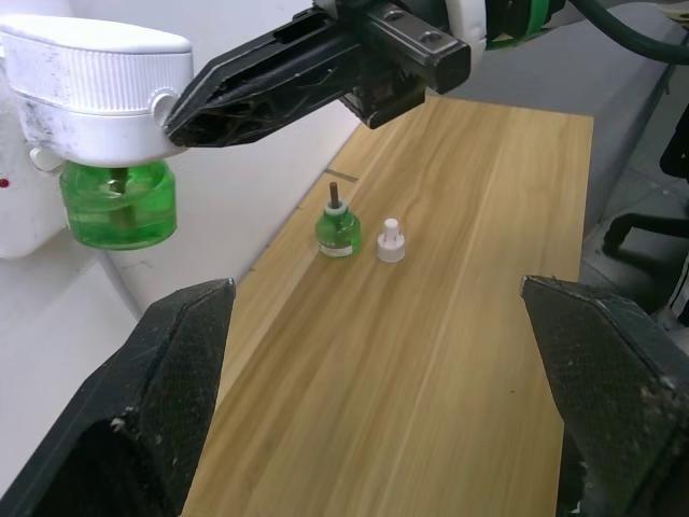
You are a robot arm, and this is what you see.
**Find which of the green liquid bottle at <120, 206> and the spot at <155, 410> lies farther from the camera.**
The green liquid bottle at <120, 206>.

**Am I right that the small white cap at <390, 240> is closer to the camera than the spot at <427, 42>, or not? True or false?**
False.

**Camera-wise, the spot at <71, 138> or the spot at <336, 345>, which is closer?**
The spot at <71, 138>.

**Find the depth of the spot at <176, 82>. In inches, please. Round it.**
6 inches.

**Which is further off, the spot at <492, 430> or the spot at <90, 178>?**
The spot at <492, 430>.

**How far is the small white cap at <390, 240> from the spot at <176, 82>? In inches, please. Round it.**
11 inches.

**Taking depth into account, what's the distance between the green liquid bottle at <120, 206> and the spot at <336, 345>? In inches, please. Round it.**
9 inches.

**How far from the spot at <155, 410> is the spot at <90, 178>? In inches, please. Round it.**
5 inches.

